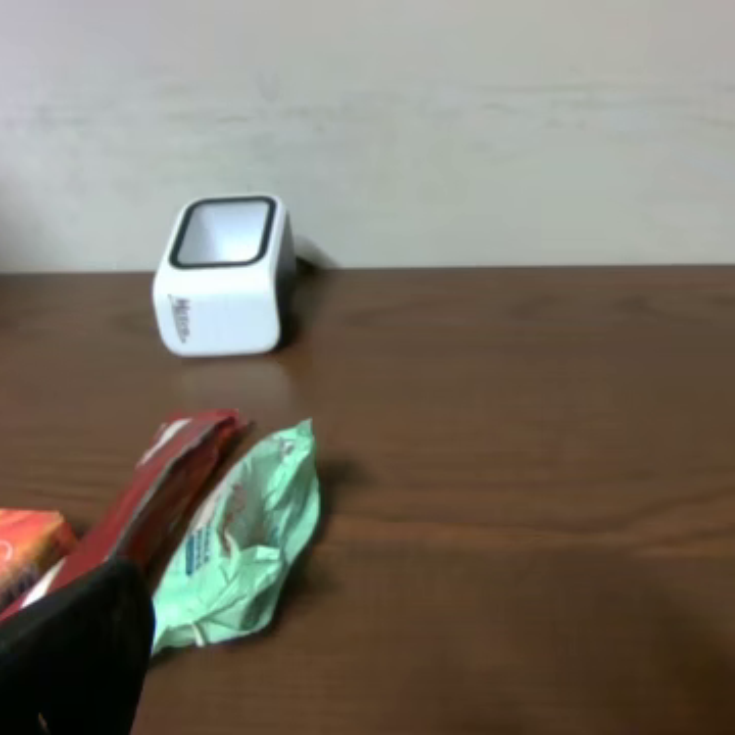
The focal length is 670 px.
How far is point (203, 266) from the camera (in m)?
0.472
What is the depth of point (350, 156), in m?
0.565
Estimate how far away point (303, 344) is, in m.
0.501
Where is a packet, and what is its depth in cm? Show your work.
Pixel: (252, 527)
Edge pixels: (193, 644), (301, 424)
Apparent size = √((301 - 193)² + (644 - 424)²) = 245 px
True size ≈ 10.5 cm
Depth = focal length × true size / apparent size = 670 × 10.5 / 245 = 28.7 cm
